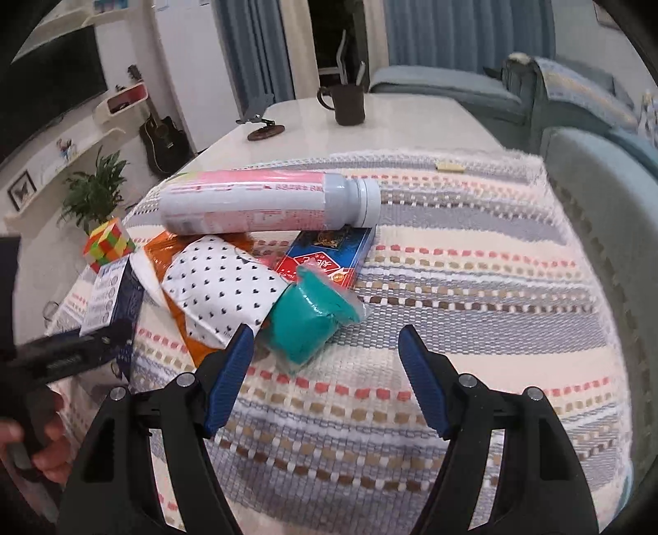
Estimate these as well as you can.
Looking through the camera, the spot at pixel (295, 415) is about 13.4 centimeters away.
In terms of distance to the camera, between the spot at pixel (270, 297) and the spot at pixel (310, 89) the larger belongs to the spot at pixel (310, 89).
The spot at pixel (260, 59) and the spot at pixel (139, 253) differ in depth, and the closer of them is the spot at pixel (139, 253).
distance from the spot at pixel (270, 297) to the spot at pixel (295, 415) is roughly 7.5 centimeters
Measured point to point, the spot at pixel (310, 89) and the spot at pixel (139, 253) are 209.1 centimeters apart.
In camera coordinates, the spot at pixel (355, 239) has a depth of 20.3 centimeters.
